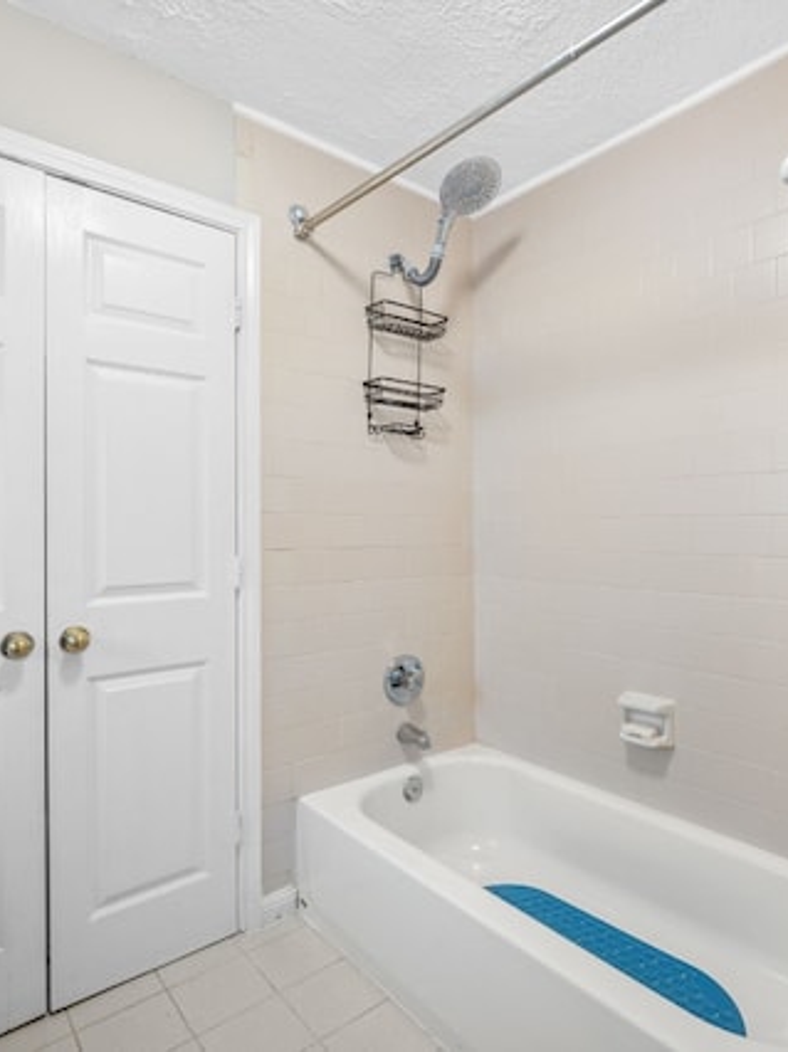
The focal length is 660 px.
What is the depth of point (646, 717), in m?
1.994
